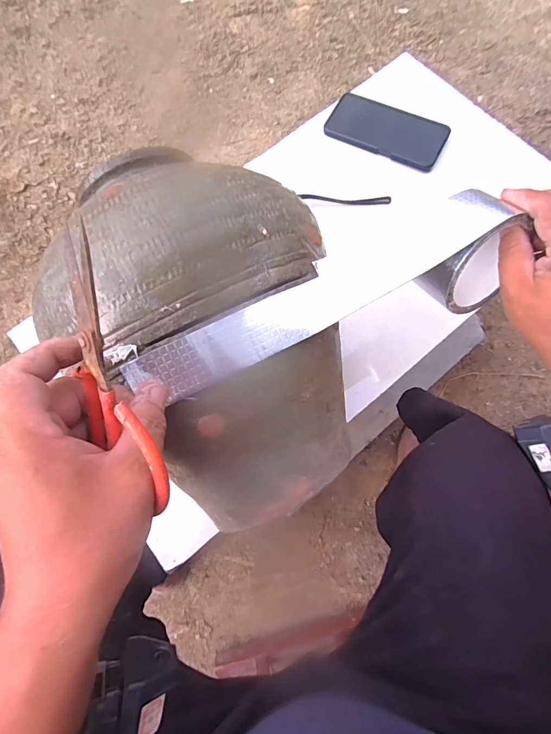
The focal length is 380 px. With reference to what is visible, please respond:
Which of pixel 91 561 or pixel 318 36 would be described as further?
pixel 318 36

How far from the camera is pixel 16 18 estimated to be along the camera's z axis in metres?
1.138

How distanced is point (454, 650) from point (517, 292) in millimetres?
280

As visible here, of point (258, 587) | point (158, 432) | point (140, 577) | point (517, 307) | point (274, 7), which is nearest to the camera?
point (158, 432)

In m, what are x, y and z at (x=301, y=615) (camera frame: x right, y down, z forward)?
(0.048, 0.455, 0.701)

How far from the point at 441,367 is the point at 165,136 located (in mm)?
905

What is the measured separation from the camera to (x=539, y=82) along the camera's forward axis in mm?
1016

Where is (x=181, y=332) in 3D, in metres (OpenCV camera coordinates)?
(-0.061, -0.022, 0.247)

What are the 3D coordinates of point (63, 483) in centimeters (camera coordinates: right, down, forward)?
(-9.6, 5.3, 17.3)

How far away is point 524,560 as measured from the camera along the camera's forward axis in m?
0.300

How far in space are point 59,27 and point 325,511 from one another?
152.8 centimetres

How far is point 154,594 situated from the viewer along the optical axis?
2.404ft

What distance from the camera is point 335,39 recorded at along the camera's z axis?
108.8 centimetres

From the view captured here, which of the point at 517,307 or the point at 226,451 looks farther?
the point at 517,307

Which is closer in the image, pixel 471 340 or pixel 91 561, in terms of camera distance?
pixel 91 561

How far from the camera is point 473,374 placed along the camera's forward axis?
2.694ft

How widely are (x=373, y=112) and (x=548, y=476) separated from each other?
1.685ft

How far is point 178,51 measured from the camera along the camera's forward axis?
42.80 inches

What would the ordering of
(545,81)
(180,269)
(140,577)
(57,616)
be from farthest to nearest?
(545,81), (140,577), (180,269), (57,616)

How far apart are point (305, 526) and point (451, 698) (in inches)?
18.82

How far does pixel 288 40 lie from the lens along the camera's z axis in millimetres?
1094

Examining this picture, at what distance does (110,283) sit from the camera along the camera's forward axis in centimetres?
23.4

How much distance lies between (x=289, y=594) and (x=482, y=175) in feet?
2.477
